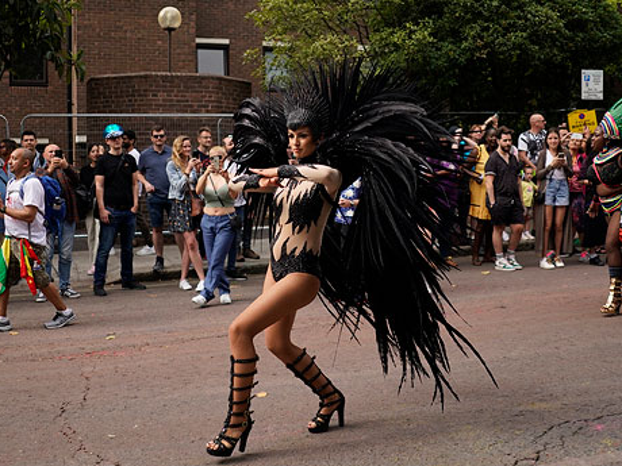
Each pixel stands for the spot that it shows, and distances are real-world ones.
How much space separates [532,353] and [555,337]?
669mm

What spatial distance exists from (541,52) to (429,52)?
3069 millimetres

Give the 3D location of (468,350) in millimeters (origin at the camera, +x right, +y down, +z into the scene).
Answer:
(1298, 969, 7215)

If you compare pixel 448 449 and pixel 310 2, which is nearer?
pixel 448 449

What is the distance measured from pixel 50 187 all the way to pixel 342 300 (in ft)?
19.3

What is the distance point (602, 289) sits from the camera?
1027 centimetres

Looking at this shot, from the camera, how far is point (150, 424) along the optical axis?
5.35m

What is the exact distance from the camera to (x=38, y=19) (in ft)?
45.3

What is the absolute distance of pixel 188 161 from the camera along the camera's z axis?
37.3ft

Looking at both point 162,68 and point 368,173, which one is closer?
point 368,173

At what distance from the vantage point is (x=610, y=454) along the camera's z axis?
471 cm

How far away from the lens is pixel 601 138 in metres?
8.72

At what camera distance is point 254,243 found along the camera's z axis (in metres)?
14.4

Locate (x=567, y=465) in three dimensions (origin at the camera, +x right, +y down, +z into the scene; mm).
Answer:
(1324, 1202, 4564)

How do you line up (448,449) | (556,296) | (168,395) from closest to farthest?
(448,449)
(168,395)
(556,296)

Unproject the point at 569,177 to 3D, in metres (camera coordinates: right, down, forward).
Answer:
(3.72, -0.80, 12.54)

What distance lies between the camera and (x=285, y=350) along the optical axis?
5.20 meters

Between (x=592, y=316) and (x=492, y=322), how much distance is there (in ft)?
3.29

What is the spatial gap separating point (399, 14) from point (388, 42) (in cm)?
119

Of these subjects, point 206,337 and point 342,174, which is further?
point 206,337

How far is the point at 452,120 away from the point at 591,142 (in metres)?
3.80

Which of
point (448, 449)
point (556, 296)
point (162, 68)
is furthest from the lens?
point (162, 68)

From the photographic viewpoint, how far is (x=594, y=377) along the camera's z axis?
6.27 metres
